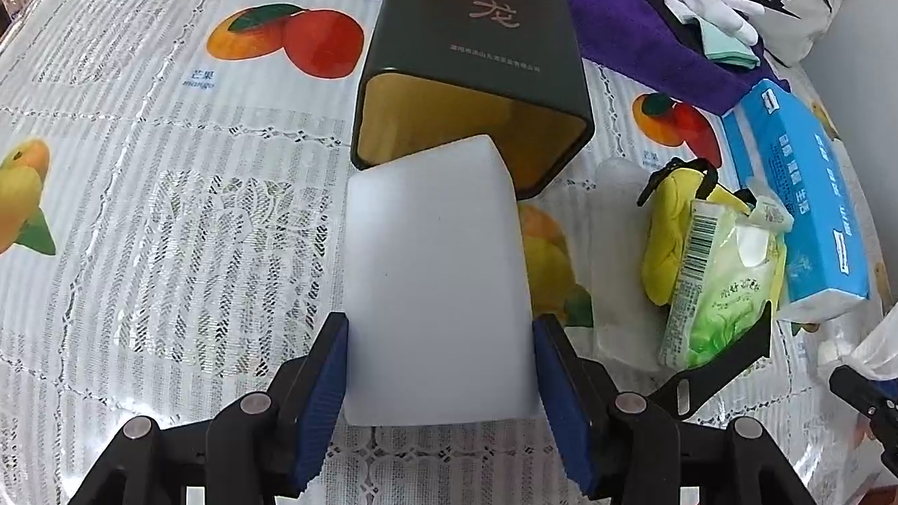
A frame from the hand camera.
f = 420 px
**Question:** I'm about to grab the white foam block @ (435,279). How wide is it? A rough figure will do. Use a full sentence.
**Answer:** Edge to edge, the white foam block @ (435,279) spans 50 millimetres.

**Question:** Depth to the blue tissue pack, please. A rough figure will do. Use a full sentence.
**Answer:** The blue tissue pack appears at a camera distance of 206 millimetres.

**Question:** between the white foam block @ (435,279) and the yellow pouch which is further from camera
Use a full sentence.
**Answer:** Depth comparison of the white foam block @ (435,279) and the yellow pouch: the farther is the yellow pouch.

